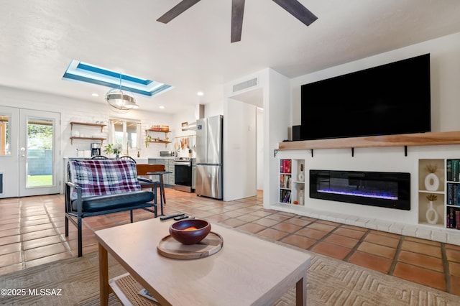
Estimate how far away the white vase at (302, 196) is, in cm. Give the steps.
Endpoints: (301, 188), (301, 205)
Actual size ~ 29.0 cm
Size in pixels = 205 - 188 = 17 px
Focal length ~ 210 px
Depth = focal length * actual size / size in pixels = 210 * 29.0 / 17 = 358.2 cm
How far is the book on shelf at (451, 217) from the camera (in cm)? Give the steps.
Endpoints: (450, 207), (451, 228)
Actual size ~ 24.0 cm
Size in pixels = sqrt((451 - 450)**2 + (228 - 207)**2) = 21 px
Depth = focal length * actual size / size in pixels = 210 * 24.0 / 21 = 240.0 cm
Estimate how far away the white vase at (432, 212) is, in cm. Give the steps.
Endpoints: (432, 201), (432, 224)
Actual size ~ 28.9 cm
Size in pixels = 224 - 201 = 23 px
Depth = focal length * actual size / size in pixels = 210 * 28.9 / 23 = 263.9 cm
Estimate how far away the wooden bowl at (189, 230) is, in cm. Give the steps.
Endpoints: (168, 230), (211, 230)
Actual size ~ 21.5 cm
Size in pixels = 211 - 168 = 43 px
Depth = focal length * actual size / size in pixels = 210 * 21.5 / 43 = 105.0 cm
